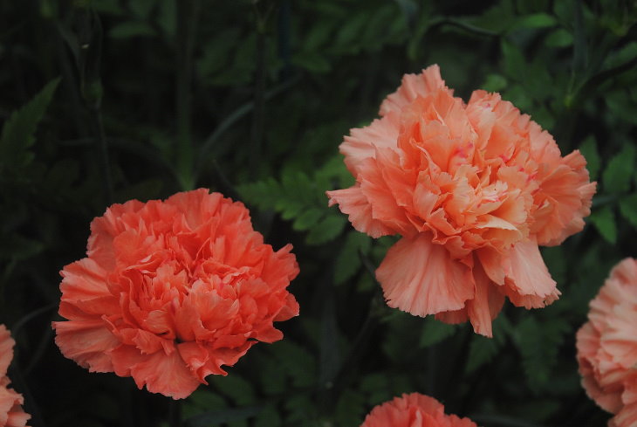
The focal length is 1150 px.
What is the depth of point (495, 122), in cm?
30.5
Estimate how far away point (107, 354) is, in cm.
29.5
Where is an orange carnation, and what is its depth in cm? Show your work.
Position in the image: (461, 202)
Edge pixels: (382, 105), (547, 301)
Size in pixels = √((547 - 382)² + (301 - 105)²) = 256 px
True size ≈ 6.7 cm
Depth = focal length × true size / size in pixels = 1150 × 6.7 / 256 = 30.1 cm
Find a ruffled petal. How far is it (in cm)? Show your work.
Position in the image: (423, 278)
Edge pixels: (382, 262), (473, 296)
Size in pixels = √((473 - 382)² + (296 - 262)²) = 97 px
True size ≈ 2.5 cm
Depth = focal length × true size / size in pixels = 1150 × 2.5 / 97 = 29.6 cm
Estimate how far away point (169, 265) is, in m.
0.296
